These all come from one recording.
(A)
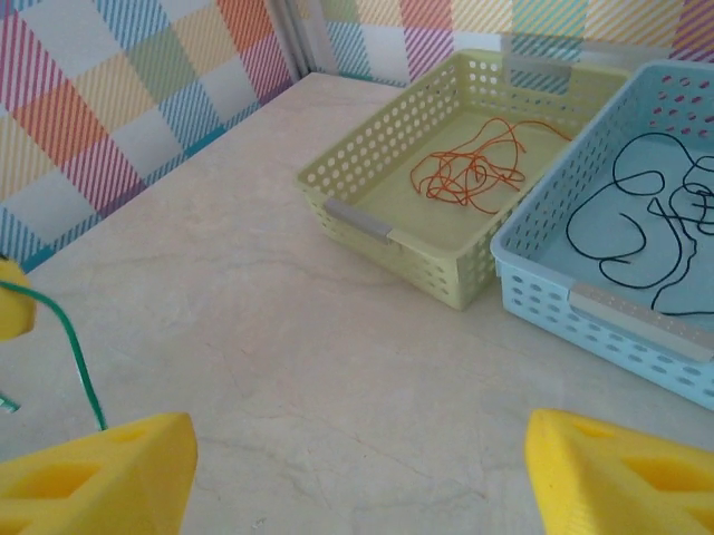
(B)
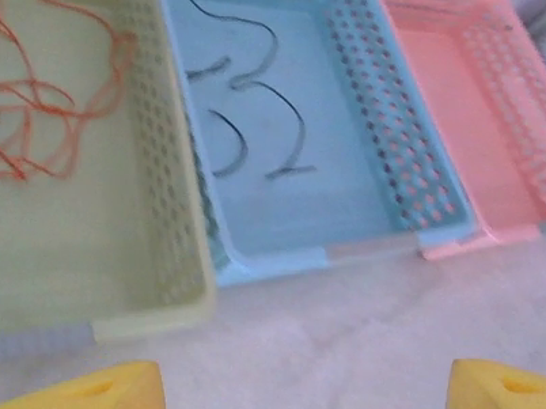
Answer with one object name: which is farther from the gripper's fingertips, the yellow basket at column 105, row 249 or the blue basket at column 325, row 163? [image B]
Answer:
blue basket
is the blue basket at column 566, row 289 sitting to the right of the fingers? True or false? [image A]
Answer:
True.
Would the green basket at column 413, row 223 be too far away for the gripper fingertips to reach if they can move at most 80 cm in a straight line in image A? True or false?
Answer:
False.
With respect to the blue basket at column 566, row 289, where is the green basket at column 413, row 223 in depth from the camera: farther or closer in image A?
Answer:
farther
